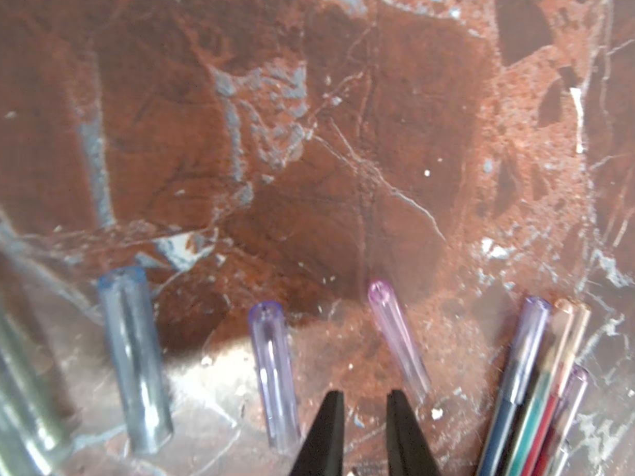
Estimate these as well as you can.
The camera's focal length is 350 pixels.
What's the depth of the surface at x=608, y=131 in this frame? Use mm. Answer in a sentence.

It's roughly 137 millimetres from the lens.

In terms of distance from the camera, does the surface at x=144, y=472 exceed the surface at x=230, y=98?

Yes

Determine whether the surface at x=606, y=330 or the surface at x=519, y=195 is closer to the camera. Tell me briefly.

the surface at x=519, y=195

If I'm looking through this camera, how far away is the surface at x=398, y=471? Use mm. Tell me briefly.

Somewhere near 71 millimetres.

